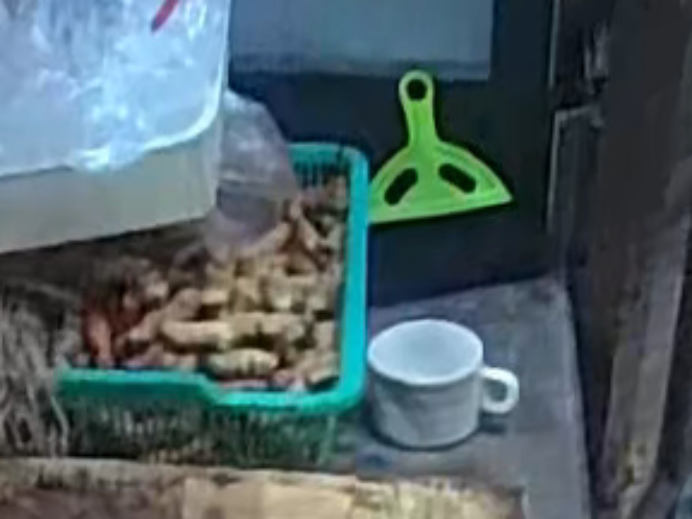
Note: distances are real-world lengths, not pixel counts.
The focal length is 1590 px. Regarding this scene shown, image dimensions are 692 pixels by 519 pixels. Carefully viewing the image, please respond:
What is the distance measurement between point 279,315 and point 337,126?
338 mm

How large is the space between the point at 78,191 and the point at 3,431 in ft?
0.599

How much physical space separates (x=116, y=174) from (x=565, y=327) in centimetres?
45.9

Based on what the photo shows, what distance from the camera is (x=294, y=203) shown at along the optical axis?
51.95 inches

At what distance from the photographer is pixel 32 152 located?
3.612 ft

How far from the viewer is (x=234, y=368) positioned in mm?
1129

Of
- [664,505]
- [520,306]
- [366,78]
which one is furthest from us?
[664,505]

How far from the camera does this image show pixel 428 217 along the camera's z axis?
1423 mm

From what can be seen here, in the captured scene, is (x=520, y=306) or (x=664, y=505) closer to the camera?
(x=520, y=306)

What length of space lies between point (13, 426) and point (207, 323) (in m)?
0.174

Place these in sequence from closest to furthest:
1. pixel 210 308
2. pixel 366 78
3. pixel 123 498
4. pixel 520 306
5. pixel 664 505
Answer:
pixel 123 498 < pixel 210 308 < pixel 520 306 < pixel 366 78 < pixel 664 505

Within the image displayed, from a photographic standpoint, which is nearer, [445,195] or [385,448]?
[385,448]

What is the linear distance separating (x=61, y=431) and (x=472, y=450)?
0.322 m

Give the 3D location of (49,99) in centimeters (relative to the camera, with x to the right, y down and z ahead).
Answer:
(-21.2, -11.4, 113.3)

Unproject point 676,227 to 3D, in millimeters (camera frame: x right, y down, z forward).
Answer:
(336, -33, 1627)

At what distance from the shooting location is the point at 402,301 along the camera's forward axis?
4.452 ft

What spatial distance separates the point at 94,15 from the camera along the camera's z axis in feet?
4.322

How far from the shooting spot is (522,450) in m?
1.223

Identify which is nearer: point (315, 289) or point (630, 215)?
point (315, 289)

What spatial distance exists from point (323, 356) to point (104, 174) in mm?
217

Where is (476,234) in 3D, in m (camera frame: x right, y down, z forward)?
(0.117, -0.023, 1.427)

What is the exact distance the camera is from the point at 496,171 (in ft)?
4.694

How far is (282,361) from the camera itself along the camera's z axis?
1.156m
